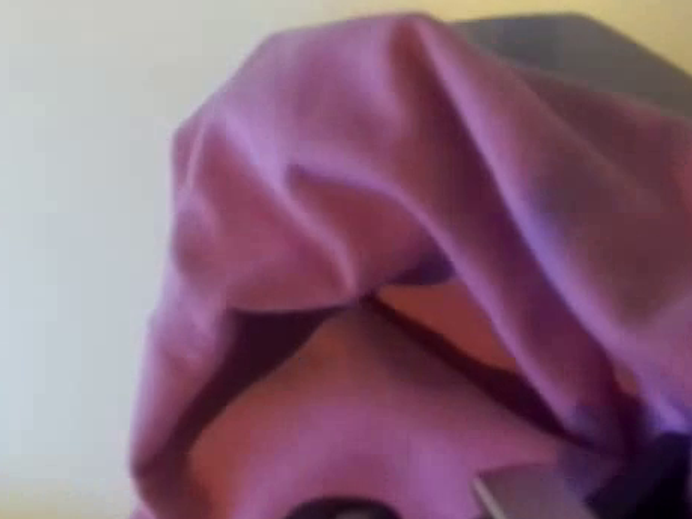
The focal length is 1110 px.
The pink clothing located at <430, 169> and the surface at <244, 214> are 3.4 centimeters apart.
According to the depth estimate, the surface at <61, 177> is 24.8 centimeters from the camera.
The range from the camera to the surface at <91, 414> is 26.6 centimeters.
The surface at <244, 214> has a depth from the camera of 17.5 centimeters.
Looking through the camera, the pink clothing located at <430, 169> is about 15.5 centimeters away.
